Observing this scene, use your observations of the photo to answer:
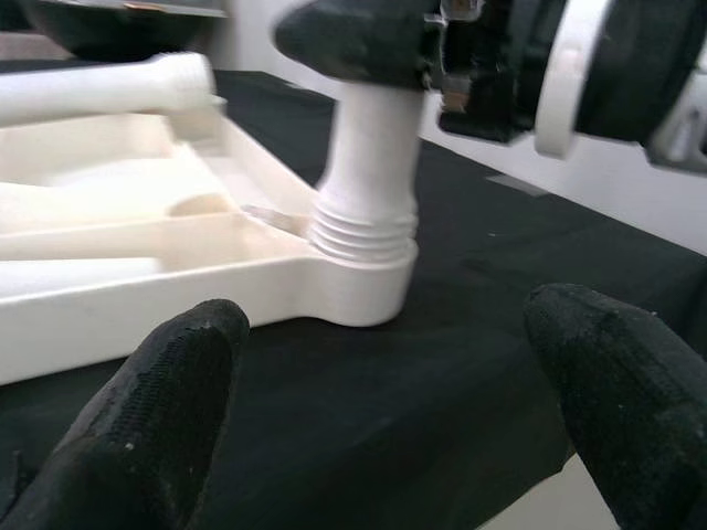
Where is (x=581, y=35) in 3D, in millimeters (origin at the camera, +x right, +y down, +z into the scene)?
(65, -67, 131)

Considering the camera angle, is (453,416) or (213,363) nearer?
(213,363)

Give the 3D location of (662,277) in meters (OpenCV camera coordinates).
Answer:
(0.215, 0.010, 0.321)

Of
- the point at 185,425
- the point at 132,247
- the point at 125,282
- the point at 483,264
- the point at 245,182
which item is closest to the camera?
the point at 185,425

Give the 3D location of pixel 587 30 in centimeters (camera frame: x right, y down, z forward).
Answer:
(6.6, -6.8, 13.1)

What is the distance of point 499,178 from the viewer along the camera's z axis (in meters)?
0.464

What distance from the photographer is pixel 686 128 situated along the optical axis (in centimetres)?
14.5

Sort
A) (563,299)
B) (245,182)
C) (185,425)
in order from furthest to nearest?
(245,182), (563,299), (185,425)

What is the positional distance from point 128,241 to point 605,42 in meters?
0.201

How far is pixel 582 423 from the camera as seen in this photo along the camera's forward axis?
7.9cm

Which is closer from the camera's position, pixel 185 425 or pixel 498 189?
pixel 185 425

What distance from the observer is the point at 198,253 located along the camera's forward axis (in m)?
0.222

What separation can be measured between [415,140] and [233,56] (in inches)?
32.60

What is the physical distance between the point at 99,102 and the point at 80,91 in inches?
0.58

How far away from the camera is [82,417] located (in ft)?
0.202

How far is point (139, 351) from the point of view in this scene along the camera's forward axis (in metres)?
0.074

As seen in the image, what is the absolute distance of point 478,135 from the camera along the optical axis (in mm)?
165

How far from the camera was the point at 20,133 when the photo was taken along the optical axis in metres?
0.335

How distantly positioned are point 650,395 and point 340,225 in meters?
0.150

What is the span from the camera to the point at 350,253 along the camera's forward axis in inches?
7.88

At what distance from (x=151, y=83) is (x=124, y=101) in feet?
0.086

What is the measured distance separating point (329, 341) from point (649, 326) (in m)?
0.157

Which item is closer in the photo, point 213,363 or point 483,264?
point 213,363
